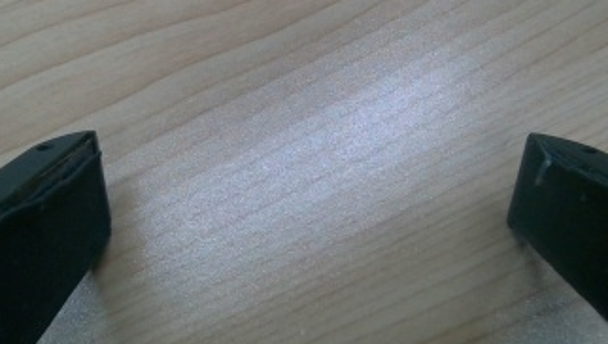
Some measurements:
depth of the surface at (395,312)
Approximately 4.3 in.
whats closer to the camera the surface at (14,95) or the surface at (574,176)
The surface at (574,176) is nearer the lens.
Between the surface at (282,324) and the surface at (599,235), which is at greater depth?
Probably the surface at (282,324).
So how far away from us is the surface at (140,261) in this picture?
4.3 in, roughly.
Give me the depth of the surface at (197,70).
Around 4.9 in.
I need the actual distance from the surface at (599,235) to the surface at (14,95), not the on-screen one.
Approximately 6.0 in.
